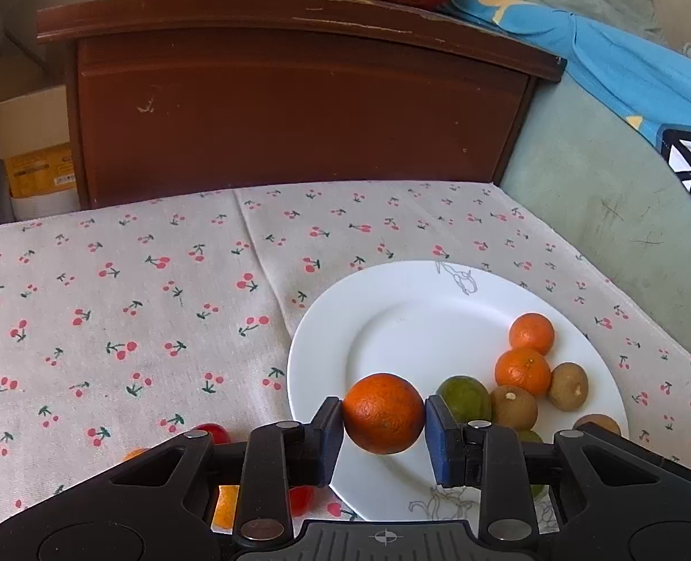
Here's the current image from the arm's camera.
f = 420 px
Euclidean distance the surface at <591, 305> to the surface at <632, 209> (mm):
99
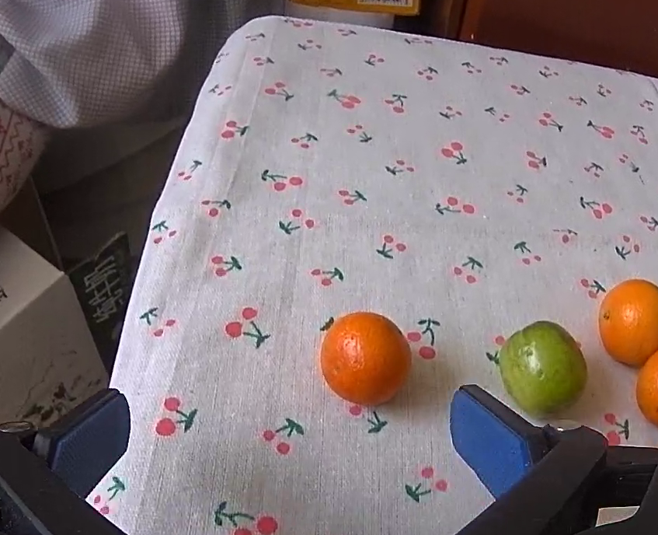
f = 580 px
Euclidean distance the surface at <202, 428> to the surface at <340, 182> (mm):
132
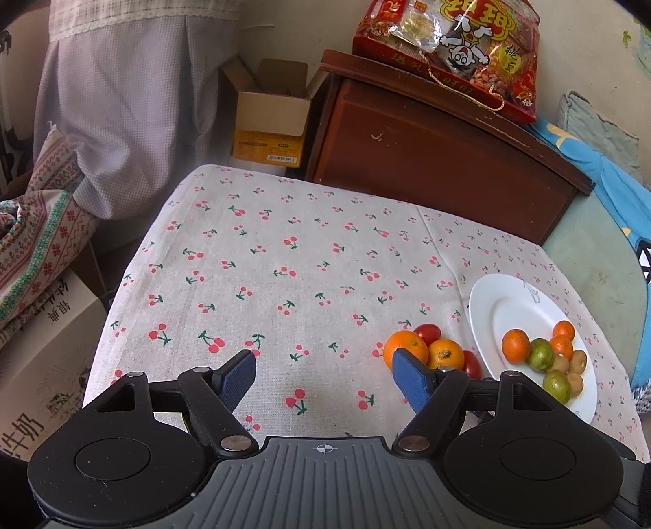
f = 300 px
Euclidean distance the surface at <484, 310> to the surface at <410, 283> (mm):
81
